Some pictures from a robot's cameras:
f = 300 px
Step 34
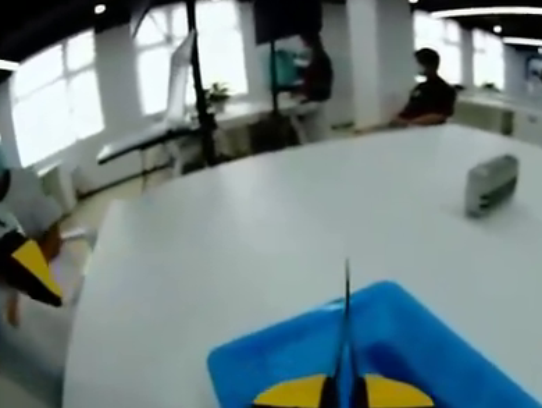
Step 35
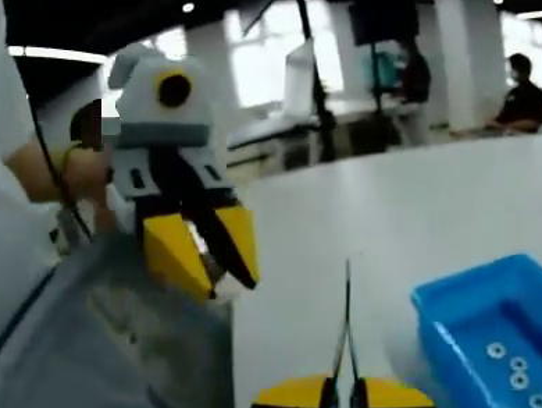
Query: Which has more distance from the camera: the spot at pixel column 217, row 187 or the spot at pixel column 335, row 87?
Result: the spot at pixel column 335, row 87
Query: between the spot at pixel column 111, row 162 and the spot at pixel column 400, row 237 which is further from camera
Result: the spot at pixel column 400, row 237
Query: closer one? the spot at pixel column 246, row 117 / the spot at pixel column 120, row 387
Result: the spot at pixel column 120, row 387
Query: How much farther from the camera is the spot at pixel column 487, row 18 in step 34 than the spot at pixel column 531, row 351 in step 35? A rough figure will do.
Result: 3355 mm
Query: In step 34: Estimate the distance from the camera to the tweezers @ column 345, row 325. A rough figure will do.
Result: ~159 mm
